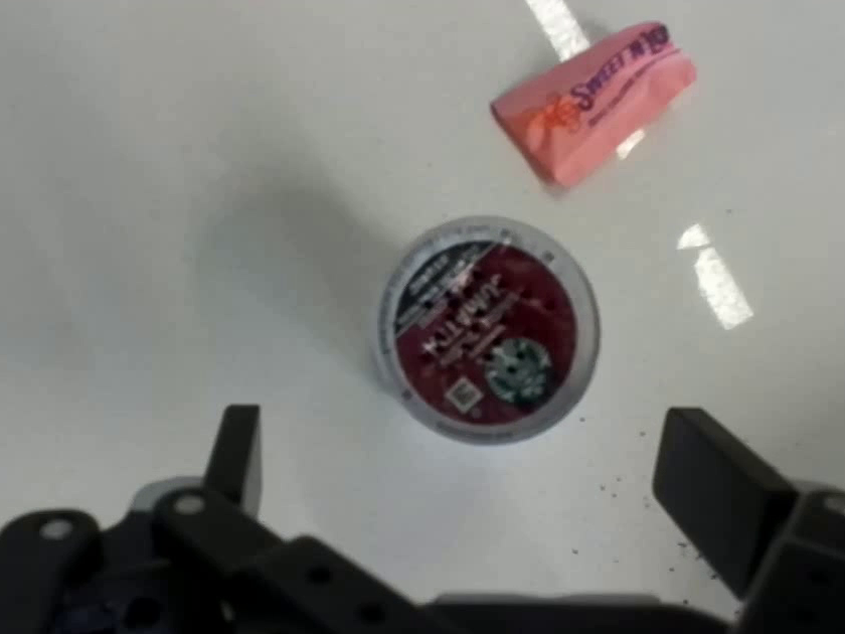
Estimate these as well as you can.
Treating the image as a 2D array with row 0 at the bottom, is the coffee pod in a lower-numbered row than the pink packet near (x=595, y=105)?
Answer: Yes
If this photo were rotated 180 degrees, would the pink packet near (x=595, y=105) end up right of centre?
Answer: No
